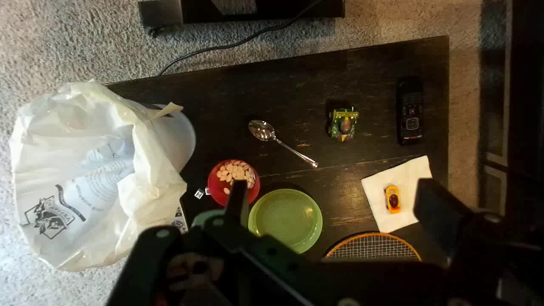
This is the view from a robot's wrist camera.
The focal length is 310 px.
> How distant is the dark remote @ (409,87) from the red bowl @ (218,185) (cm)? Round it.
49
> Length of the dark remote (longest side) (cm)? Round it.
15
> What distance is the spoon from the camera at (cm)? Round it.
73
